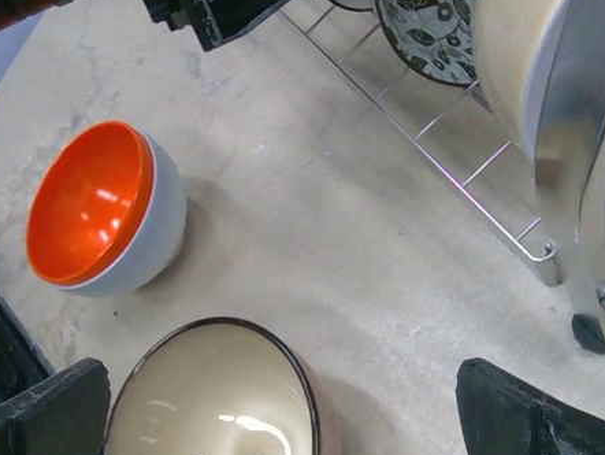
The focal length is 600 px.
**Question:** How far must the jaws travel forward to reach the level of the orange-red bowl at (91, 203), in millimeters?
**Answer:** 232 millimeters.

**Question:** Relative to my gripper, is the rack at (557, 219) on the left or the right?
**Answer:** Right.

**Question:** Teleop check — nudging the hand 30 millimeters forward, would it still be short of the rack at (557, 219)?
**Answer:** Yes.

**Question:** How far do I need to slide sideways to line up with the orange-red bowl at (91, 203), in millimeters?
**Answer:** Left: 136 millimeters.

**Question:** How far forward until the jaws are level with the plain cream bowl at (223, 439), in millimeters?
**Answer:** 76 millimeters.

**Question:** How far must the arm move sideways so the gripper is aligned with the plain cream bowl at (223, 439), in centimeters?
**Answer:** Left: 3.6 centimeters.

